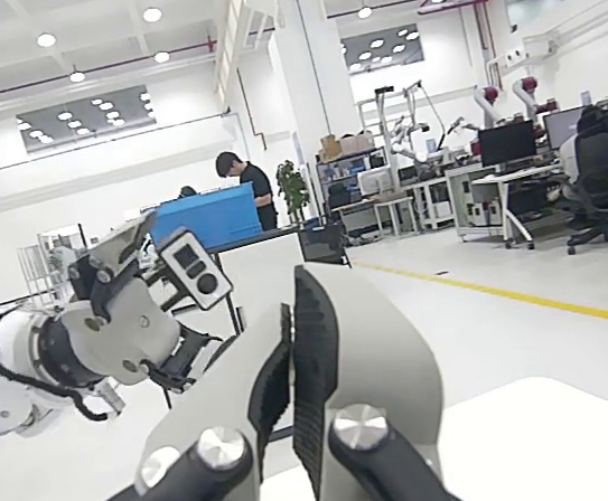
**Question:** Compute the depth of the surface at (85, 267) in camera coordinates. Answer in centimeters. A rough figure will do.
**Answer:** 35 centimeters

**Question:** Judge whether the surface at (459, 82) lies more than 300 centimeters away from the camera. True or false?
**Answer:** true

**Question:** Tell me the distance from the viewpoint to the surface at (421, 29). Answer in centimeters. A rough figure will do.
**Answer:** 717 centimeters

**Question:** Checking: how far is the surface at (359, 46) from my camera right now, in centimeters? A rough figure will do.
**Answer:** 711 centimeters

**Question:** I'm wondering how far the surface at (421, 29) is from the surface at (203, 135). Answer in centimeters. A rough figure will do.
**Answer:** 312 centimeters

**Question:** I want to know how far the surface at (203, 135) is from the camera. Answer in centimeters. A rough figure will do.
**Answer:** 694 centimeters

